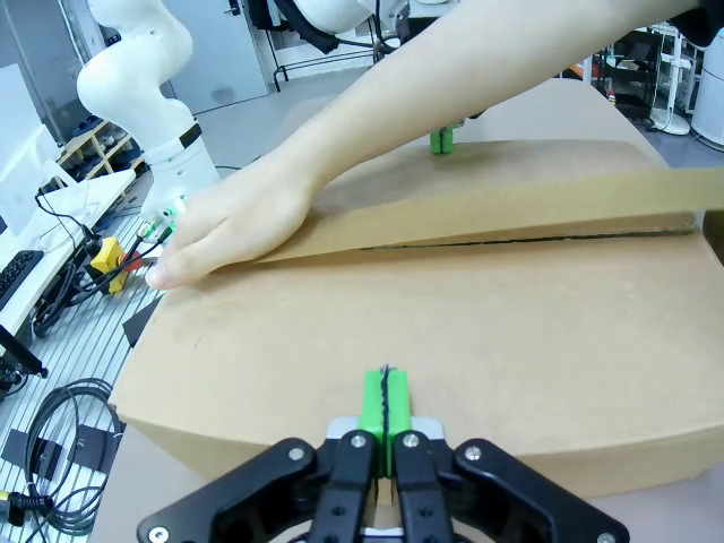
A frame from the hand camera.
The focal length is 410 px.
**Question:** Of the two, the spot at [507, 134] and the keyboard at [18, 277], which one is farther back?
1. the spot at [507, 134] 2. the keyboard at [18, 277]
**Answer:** 2

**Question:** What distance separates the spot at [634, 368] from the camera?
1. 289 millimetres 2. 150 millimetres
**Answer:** 2

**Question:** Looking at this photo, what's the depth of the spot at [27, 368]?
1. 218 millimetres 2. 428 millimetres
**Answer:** 2

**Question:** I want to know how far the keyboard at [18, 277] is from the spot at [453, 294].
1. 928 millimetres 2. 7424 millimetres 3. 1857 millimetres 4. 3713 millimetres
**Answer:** 1

